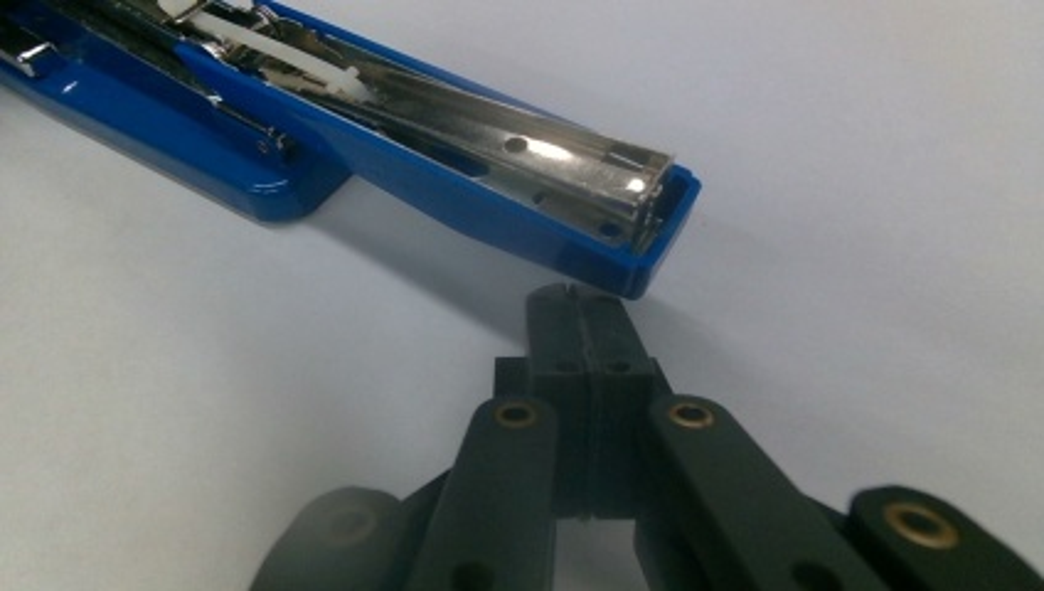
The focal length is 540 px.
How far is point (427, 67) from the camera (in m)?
0.111
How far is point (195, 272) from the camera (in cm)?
12.4
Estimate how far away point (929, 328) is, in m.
0.119
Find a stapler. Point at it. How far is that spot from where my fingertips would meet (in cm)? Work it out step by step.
Where the fingertips would meet: at (563, 335), depth: about 11.2 cm
Stapler: at (407, 148), depth: about 10.0 cm
Ahead = object depth - fingertip depth = 10.0 - 11.2 = -1.2 cm
Right of the fingertips: about -3.0 cm
Down from the fingertips: about -3.6 cm
Distance = sqrt(ahead^2 + right^2 + down^2) = sqrt((-1.2)^2 + (-3.0)^2 + (-3.6)^2) = 4.8 cm
